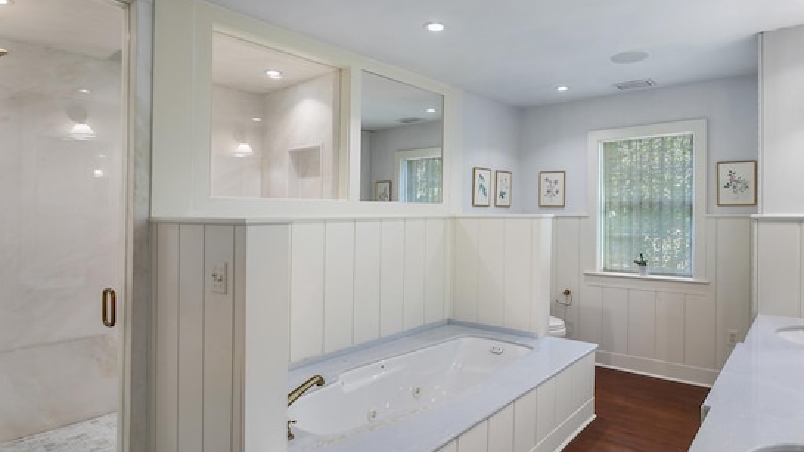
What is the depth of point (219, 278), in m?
1.797
